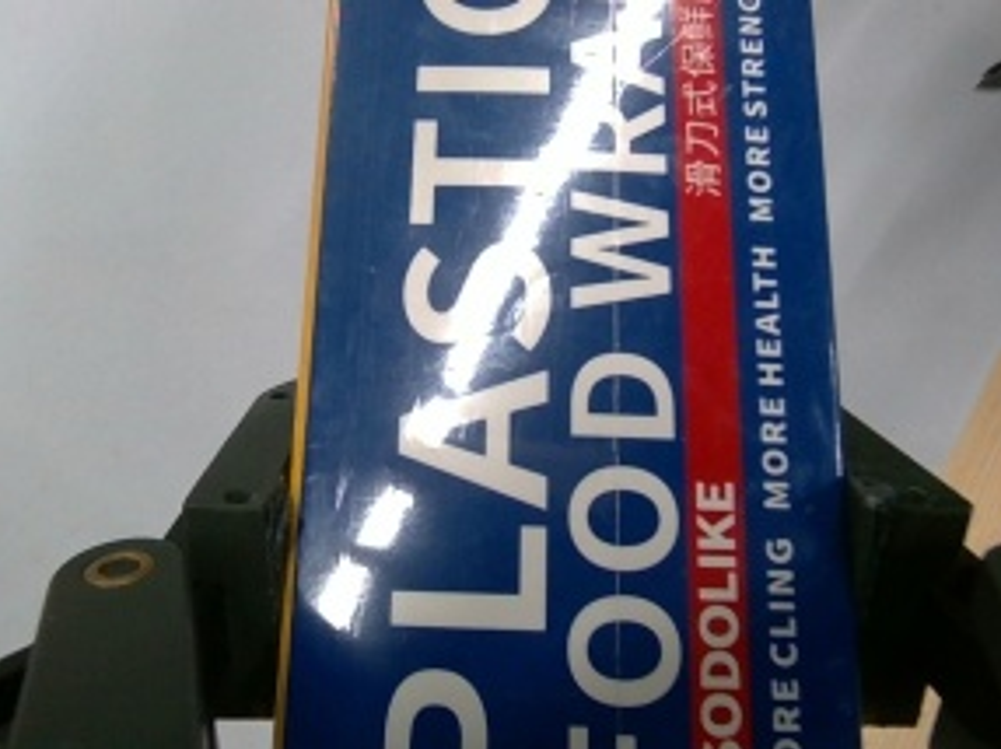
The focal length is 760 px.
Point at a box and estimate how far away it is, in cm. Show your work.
Location: (568, 670)
Edge pixels: (299, 420), (838, 420)
Apparent span = 838 - 299 = 539 px
Actual span: about 5.7 cm
Distance from the camera = focal length * actual span / apparent span = 760 * 5.7 / 539 = 8.0 cm
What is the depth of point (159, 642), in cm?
6.1
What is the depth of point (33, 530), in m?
0.216
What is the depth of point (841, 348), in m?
0.258
